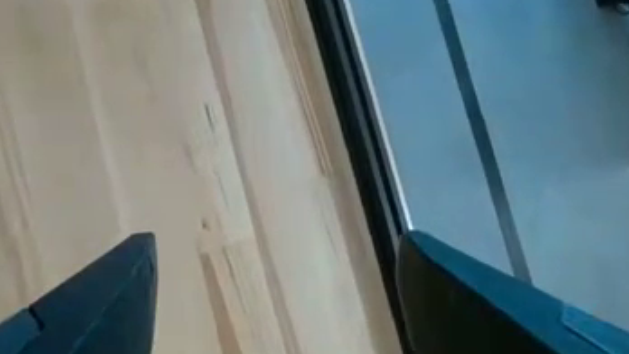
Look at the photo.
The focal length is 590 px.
From this vantage point, how far off is the spot at (223,232)?
Options: 73.5 cm | 37.3 cm | 18.9 cm
-> 37.3 cm
Check the photo: how much farther is the spot at (170,284) than the spot at (131,266)?
Options: 49.6 cm | 25.9 cm | 13.5 cm | 95.1 cm
-> 25.9 cm
Tell me which of the spot at (552,91) and the spot at (279,221) is more distant from the lens.
Options: the spot at (279,221) | the spot at (552,91)
-> the spot at (552,91)
Depth of the spot at (364,215) from the viewer?
Options: 440.2 cm | 205.4 cm | 44.8 cm | 95.9 cm
-> 44.8 cm
What depth would a depth sensor at the camera report for the spot at (353,248)?
Options: 23.4 cm | 43.6 cm
-> 43.6 cm
How far is it from the spot at (279,221) over to the spot at (131,266)?
Options: 298.4 cm | 141.0 cm | 66.6 cm | 31.5 cm
-> 31.5 cm
